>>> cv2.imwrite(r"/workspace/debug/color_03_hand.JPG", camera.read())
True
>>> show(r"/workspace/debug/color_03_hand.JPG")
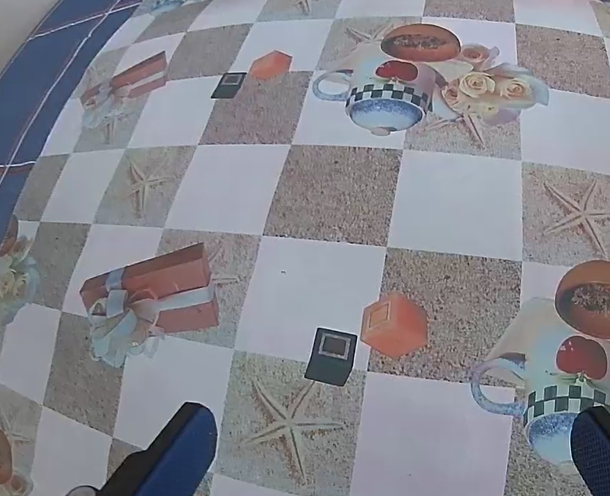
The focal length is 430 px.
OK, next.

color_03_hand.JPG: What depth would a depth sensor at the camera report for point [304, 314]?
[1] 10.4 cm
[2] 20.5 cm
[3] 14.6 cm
2
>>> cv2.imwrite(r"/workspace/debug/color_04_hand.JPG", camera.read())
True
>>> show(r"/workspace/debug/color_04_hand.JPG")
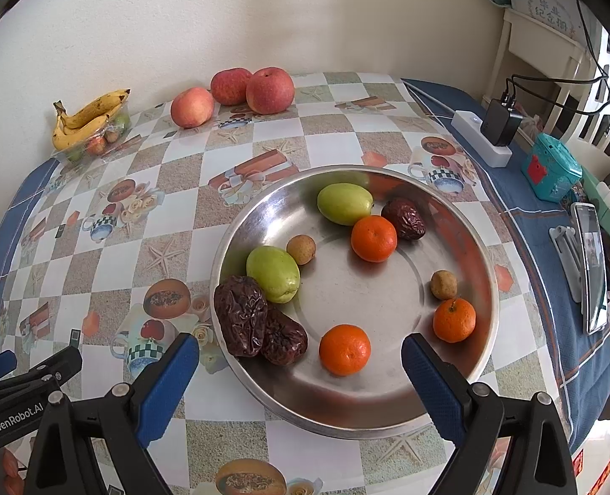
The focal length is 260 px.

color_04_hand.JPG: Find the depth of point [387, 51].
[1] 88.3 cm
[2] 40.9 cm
2
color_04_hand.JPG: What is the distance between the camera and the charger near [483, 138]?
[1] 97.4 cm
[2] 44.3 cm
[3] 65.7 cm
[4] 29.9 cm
4
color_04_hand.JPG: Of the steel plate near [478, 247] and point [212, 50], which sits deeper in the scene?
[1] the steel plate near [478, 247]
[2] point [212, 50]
2
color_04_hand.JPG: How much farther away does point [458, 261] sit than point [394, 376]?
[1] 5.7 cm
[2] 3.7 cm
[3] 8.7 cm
2
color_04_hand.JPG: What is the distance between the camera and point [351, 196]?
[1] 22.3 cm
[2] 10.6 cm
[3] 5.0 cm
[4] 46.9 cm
1
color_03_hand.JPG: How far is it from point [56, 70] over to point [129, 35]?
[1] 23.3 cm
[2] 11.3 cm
2
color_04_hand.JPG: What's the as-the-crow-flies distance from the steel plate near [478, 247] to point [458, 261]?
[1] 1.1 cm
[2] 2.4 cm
2
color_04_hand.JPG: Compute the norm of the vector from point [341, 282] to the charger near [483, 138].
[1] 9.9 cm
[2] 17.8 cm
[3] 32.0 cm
3
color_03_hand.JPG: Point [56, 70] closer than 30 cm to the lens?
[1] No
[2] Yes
1
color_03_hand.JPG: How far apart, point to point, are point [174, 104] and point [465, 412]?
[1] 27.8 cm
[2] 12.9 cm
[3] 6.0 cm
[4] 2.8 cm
1
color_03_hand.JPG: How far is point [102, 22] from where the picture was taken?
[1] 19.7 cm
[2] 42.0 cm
2
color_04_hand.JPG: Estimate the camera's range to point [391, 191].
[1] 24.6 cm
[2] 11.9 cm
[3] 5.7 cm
1
